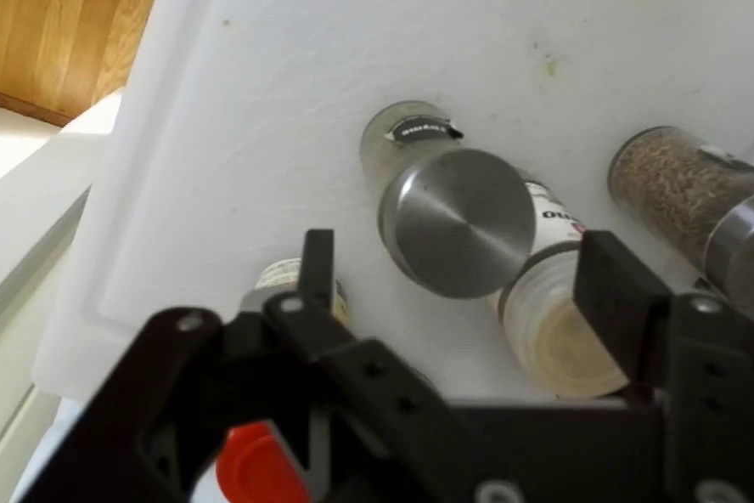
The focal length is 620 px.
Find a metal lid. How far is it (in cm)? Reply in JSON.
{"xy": [458, 212], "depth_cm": 18.0}
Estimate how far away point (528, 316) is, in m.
0.191
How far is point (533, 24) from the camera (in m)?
0.255
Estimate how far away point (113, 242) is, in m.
0.287
